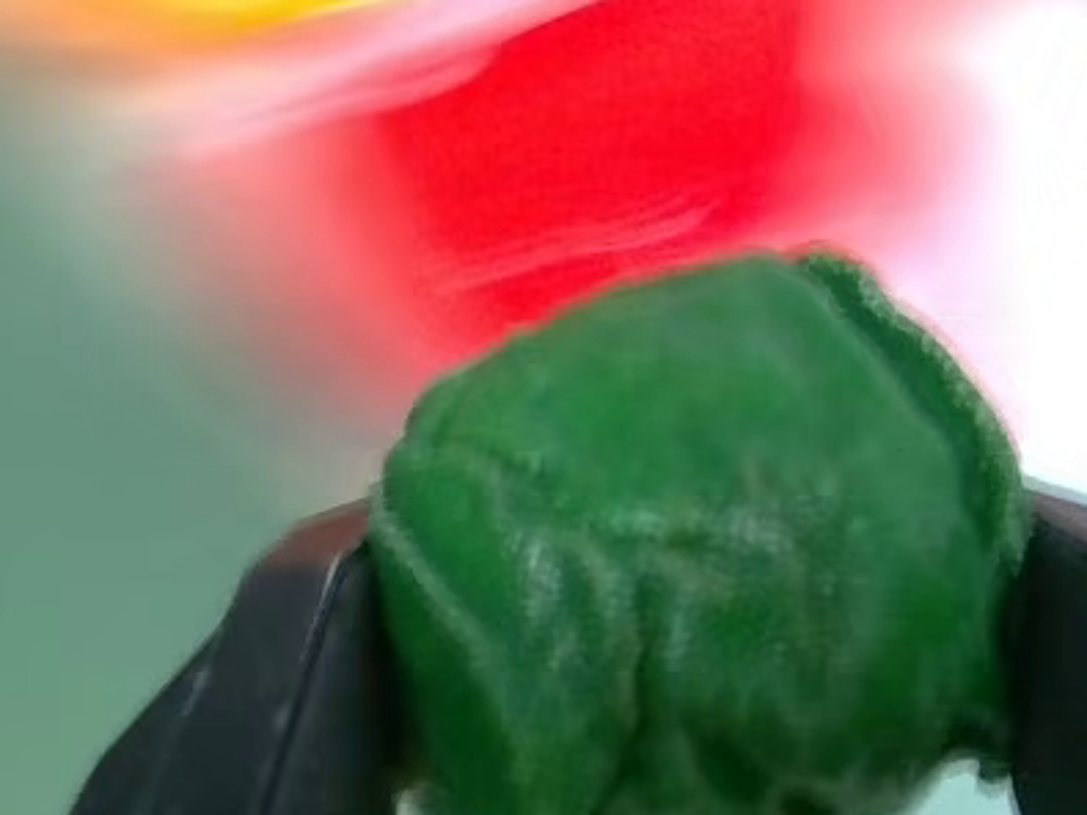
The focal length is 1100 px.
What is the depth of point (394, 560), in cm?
7.7
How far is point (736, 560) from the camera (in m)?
0.074
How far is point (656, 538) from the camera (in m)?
0.075
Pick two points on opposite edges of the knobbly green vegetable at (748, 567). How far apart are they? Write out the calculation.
Physical size ~ 5.0 cm
Edge pixels: (410, 757), (1001, 426)
Apparent size = sqrt((1001 - 410)**2 + (757 - 426)**2) = 677 px
